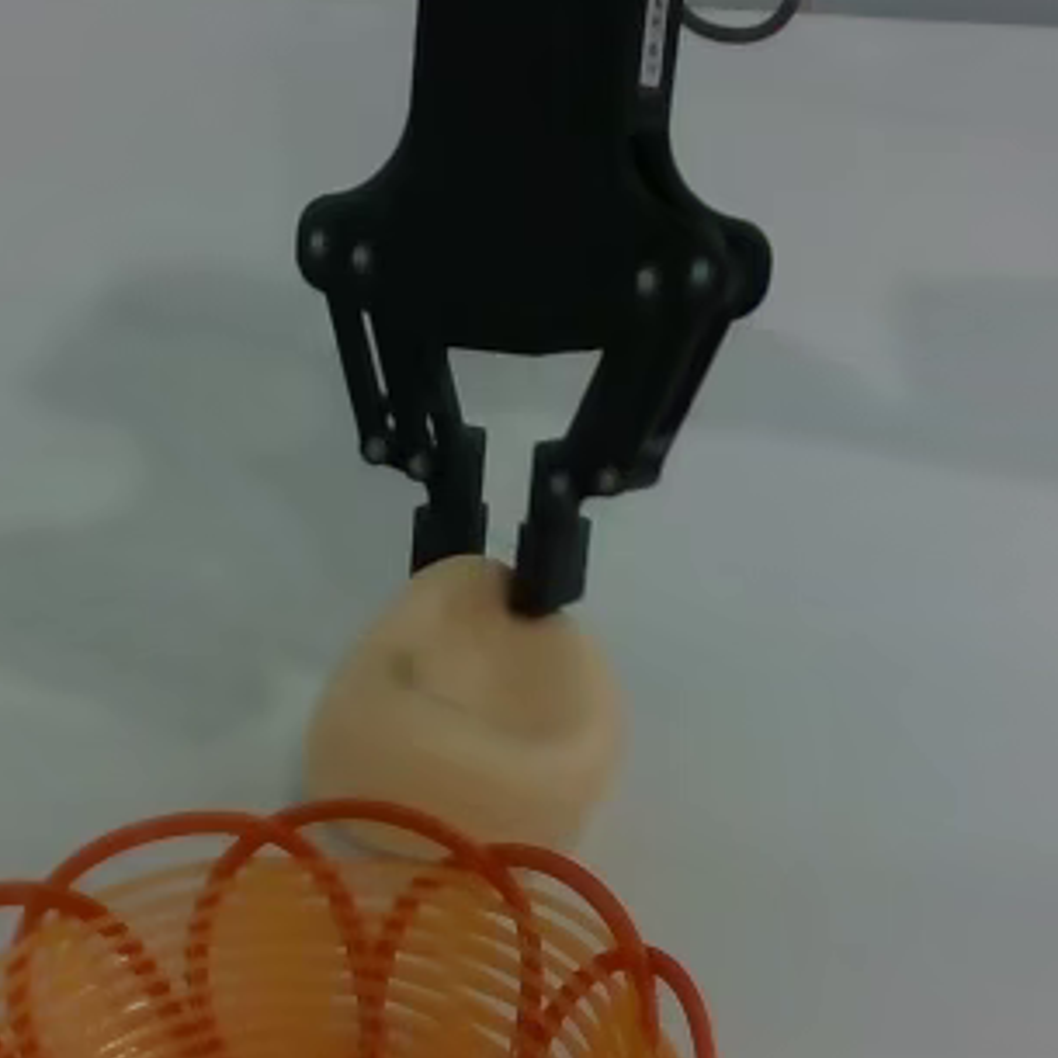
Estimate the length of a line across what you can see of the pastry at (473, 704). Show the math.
Real size ≈ 5.3 cm
Edge pixels: (446, 821), (506, 568)
Size in pixels = sqrt((506 - 446)^2 + (821 - 568)^2) = 260 px
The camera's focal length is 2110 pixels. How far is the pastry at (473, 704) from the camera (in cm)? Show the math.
Distance = focal length * real size / size in pixels = 2110 * 5.3 / 260 = 43.0 cm
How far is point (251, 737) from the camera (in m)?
0.460
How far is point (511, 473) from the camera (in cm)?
54.9
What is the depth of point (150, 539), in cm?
52.4
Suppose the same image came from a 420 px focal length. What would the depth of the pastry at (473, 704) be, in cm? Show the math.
Distance = focal length * real size / size in pixels = 420 * 5.3 / 260 = 8.6 cm
